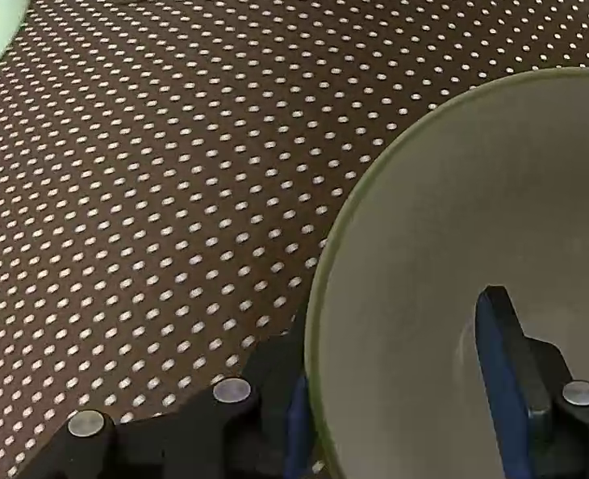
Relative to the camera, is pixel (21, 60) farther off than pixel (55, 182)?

yes

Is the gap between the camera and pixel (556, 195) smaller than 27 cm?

yes

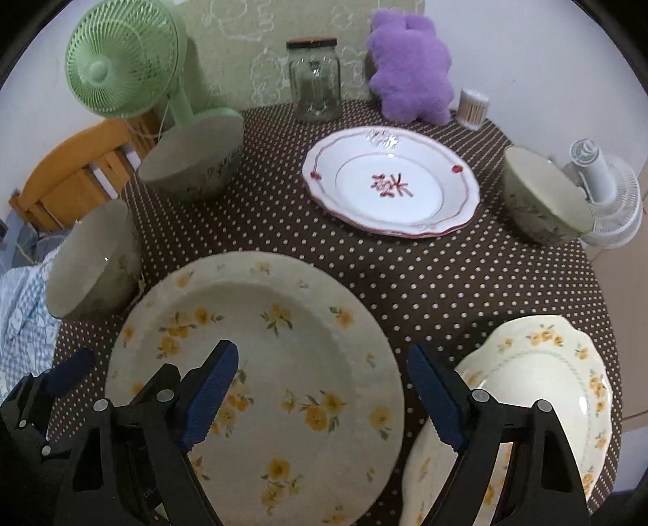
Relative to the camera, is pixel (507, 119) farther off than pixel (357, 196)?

yes

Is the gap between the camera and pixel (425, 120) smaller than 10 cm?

no

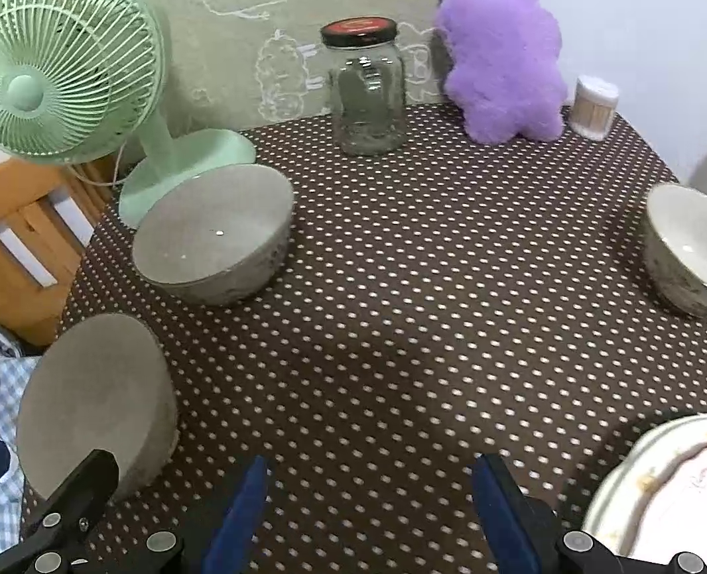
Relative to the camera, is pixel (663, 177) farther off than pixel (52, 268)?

no

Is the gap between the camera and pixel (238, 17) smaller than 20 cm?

no

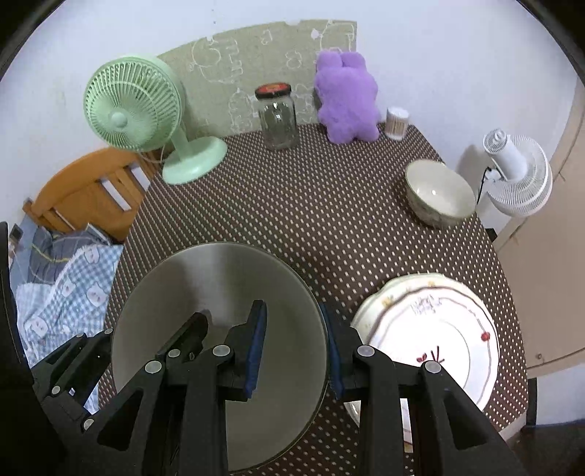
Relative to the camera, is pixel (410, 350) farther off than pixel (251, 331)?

yes

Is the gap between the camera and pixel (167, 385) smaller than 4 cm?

no

